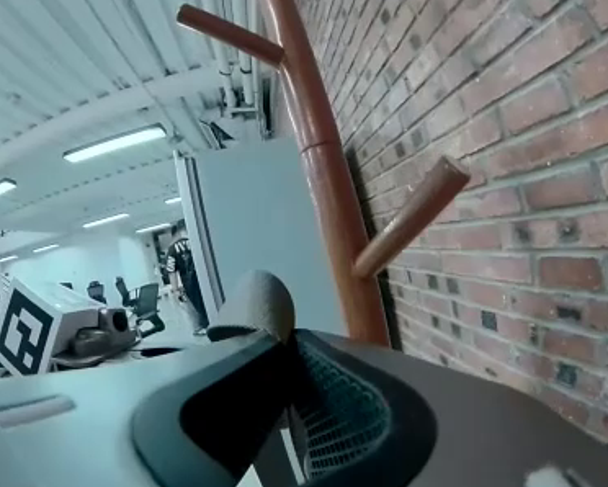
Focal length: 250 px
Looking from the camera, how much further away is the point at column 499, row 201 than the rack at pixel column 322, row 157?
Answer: 18.3cm.
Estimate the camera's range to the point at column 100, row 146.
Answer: 193.5cm.
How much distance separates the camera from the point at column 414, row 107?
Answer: 46.1cm.
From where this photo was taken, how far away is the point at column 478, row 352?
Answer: 47.0cm.
